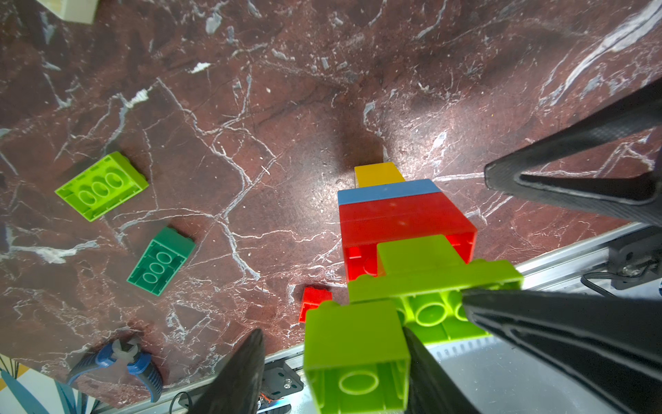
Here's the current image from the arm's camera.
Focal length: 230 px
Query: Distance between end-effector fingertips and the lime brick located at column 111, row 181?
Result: about 21.2 cm
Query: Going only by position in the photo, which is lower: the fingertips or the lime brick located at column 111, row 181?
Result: the fingertips
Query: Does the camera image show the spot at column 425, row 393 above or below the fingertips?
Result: below
